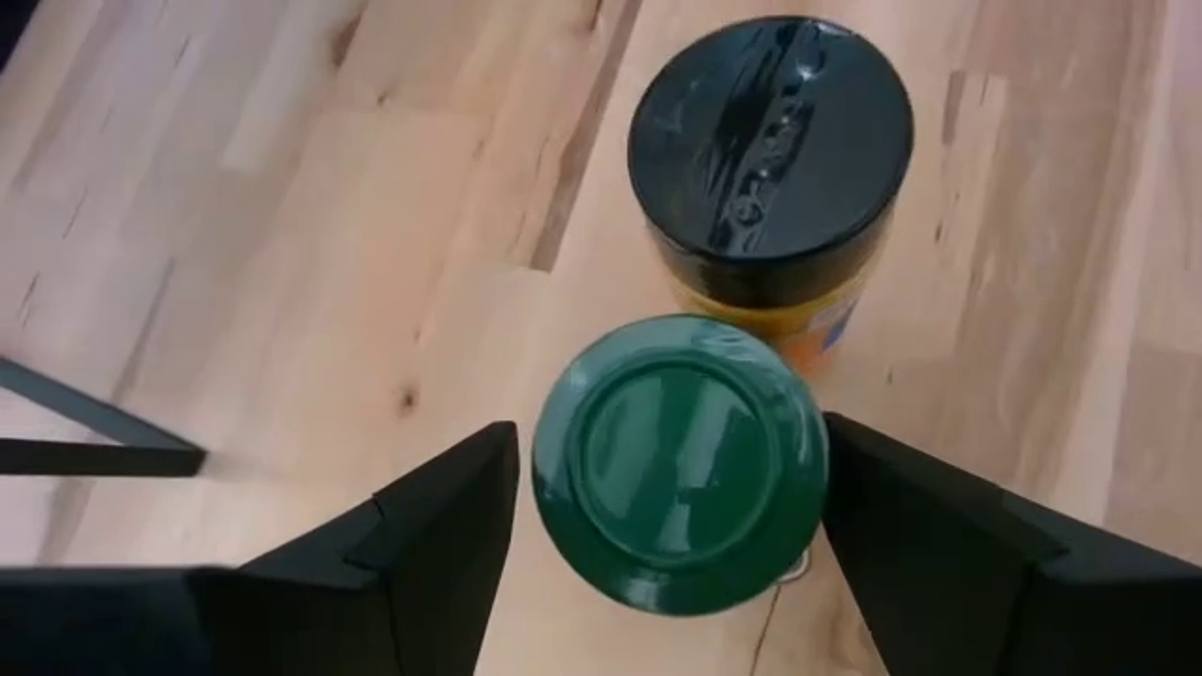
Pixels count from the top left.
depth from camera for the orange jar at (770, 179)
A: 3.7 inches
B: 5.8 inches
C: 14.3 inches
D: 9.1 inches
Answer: A: 3.7 inches
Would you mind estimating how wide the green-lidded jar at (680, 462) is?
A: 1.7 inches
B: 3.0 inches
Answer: A: 1.7 inches
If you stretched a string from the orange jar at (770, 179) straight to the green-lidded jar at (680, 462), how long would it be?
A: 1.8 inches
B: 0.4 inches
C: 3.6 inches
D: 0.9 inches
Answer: A: 1.8 inches
